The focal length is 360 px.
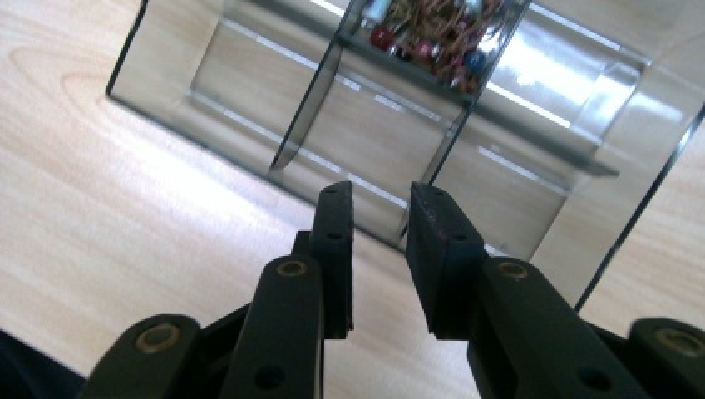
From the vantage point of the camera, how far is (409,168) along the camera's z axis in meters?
0.167

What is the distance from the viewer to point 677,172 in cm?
15.6

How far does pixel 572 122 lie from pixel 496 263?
118mm

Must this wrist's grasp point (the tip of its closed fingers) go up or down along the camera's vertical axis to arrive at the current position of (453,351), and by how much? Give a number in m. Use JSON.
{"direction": "down", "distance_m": 0.067}

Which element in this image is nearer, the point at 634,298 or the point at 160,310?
the point at 634,298

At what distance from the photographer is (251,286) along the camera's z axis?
180 millimetres

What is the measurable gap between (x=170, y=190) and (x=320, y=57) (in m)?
0.098

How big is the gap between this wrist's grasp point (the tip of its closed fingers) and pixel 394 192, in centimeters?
5.8

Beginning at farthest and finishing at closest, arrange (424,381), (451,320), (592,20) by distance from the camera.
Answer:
(424,381), (592,20), (451,320)

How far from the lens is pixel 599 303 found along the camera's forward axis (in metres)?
0.165

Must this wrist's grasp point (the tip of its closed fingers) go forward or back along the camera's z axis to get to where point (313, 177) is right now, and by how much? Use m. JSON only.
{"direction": "forward", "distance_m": 0.059}

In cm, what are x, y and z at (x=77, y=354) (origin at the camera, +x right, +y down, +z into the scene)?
(-14.8, 8.4, 19.4)

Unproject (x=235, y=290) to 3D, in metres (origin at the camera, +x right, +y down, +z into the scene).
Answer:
(-0.059, 0.046, 0.181)

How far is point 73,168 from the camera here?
18.4 centimetres

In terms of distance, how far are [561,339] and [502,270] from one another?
0.77 inches

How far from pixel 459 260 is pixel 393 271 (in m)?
0.101

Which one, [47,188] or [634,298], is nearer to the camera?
[634,298]

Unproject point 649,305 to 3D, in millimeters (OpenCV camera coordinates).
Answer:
(135, 48, 163)

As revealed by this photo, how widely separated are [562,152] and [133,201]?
8.10 inches

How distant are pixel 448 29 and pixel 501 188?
2.87 inches

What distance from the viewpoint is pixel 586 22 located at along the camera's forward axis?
15.3 cm

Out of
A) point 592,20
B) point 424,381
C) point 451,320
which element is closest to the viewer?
point 451,320

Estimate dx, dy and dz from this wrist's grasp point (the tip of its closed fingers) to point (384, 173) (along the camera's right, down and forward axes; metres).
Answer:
(0.006, -0.018, 0.055)

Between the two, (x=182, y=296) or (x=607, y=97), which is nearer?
(x=607, y=97)

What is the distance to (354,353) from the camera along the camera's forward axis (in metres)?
0.178

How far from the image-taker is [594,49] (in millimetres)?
154

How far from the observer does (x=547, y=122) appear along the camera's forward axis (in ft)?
0.519
